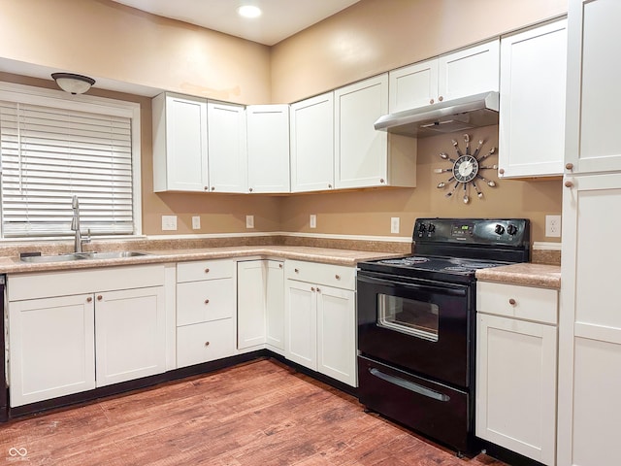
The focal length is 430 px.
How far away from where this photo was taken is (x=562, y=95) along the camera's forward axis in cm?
201

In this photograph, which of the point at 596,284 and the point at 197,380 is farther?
the point at 197,380

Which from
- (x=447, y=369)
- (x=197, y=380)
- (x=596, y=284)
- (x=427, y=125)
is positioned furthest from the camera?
(x=197, y=380)

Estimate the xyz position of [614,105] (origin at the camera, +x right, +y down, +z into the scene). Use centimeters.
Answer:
(116, -48, 164)

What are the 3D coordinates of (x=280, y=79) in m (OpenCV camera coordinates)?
(-0.26, -1.35, 3.81)

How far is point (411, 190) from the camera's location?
2.99m

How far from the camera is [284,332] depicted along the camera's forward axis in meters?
3.25

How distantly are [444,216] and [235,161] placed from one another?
1.77 m

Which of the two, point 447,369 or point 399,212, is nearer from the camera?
point 447,369

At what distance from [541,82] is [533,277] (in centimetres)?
95

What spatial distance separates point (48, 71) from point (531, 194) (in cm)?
307

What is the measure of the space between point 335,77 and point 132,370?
250 cm

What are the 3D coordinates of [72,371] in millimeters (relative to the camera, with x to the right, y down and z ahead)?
(-1424, 827, 2586)

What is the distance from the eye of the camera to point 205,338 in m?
3.16

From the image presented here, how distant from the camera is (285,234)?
4.17 m

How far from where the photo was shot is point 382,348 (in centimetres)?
242

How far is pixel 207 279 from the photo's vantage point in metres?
3.14

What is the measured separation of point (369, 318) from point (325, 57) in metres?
2.05

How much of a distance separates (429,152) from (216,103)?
176 centimetres

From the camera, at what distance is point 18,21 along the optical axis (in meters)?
2.62

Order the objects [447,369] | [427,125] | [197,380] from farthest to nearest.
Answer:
[197,380], [427,125], [447,369]

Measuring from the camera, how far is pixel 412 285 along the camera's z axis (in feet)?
7.37
